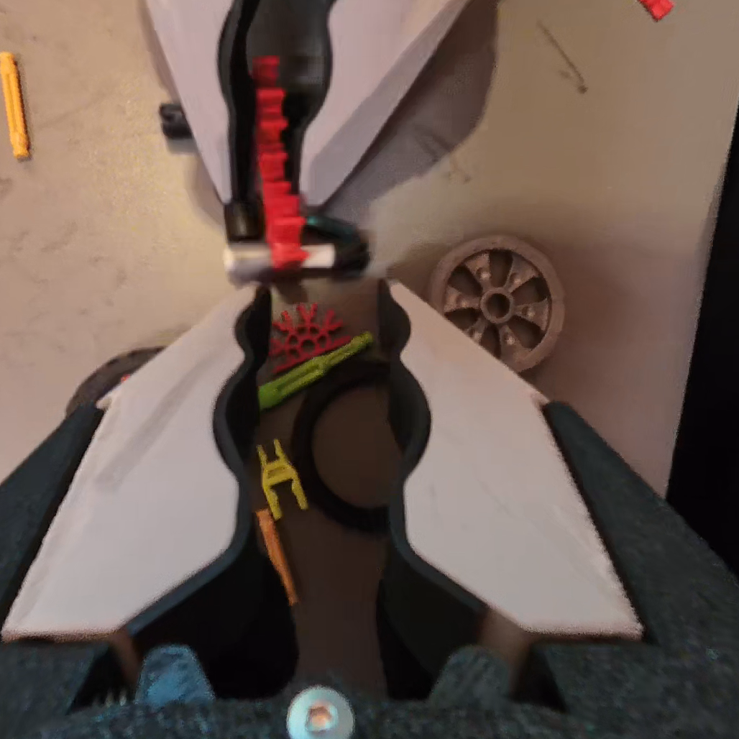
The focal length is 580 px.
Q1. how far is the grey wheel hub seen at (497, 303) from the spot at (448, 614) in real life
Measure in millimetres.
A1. 108 mm

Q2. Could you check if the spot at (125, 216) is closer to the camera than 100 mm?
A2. no

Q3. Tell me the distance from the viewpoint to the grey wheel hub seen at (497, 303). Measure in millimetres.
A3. 164 mm

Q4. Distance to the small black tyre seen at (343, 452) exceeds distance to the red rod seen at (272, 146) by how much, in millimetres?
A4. 27 mm

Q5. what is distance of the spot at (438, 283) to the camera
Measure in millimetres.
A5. 155 mm

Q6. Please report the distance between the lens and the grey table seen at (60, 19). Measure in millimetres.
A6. 141 mm

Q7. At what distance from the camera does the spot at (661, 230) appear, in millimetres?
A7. 175 mm

